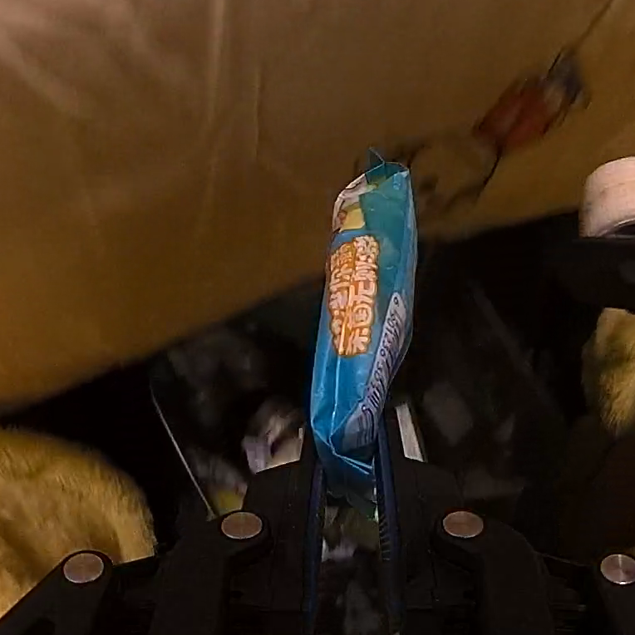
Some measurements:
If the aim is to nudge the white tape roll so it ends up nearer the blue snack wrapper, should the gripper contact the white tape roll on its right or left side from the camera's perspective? Right
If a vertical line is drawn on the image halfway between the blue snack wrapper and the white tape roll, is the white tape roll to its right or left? Right
